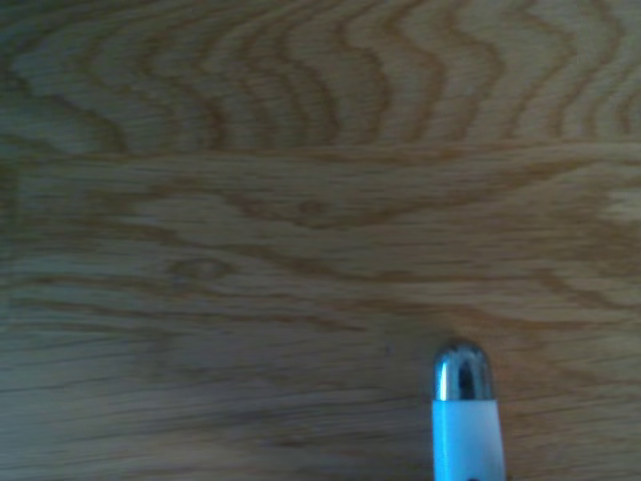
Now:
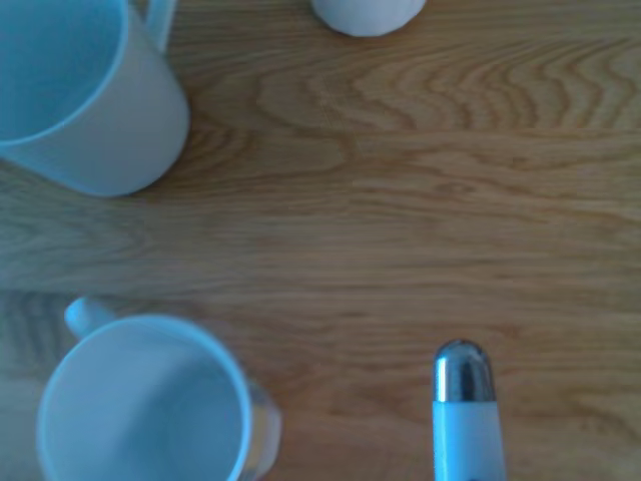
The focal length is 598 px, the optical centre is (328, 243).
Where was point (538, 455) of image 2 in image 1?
out of view
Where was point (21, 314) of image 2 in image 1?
out of view
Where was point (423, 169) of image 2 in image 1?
[143, 231]
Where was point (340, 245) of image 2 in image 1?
out of view
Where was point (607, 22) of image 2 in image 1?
out of view
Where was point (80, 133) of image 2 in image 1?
out of view
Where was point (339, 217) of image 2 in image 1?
out of view
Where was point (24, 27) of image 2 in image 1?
out of view
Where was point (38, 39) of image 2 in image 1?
out of view
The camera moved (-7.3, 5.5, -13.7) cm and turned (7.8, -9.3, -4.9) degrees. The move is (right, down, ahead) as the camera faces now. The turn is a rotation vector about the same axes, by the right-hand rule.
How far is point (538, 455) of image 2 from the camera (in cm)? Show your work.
Match in image 1: out of view, so can't triangulate
Depth by eye ~ 26.1 cm
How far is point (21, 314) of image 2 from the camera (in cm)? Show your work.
Match in image 1: out of view, so can't triangulate
Depth by eye ~ 33.3 cm
